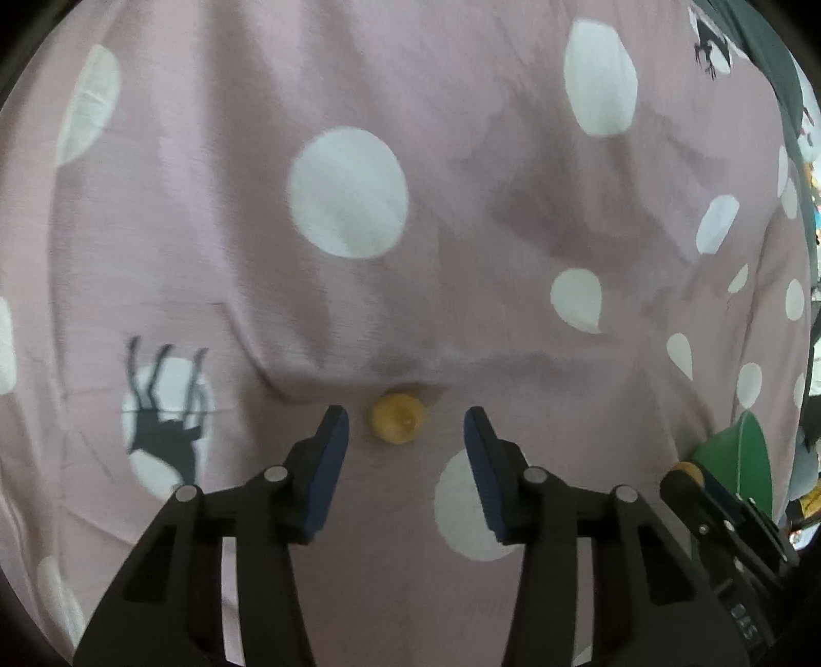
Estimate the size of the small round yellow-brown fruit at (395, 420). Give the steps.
Real size ≈ 2.5 cm
Endpoints: (385, 441), (408, 395)
Size in pixels = √((408 - 385)² + (441 - 395)²) = 51 px
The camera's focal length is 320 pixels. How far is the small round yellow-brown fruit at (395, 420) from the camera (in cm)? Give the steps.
Depth = focal length · real size / size in pixels = 320 · 2.5 / 51 = 15.7 cm
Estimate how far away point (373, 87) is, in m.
0.12
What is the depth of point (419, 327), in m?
0.15
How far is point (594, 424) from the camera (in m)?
0.19
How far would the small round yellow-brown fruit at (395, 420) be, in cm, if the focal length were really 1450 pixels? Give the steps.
Depth = focal length · real size / size in pixels = 1450 · 2.5 / 51 = 71.1 cm
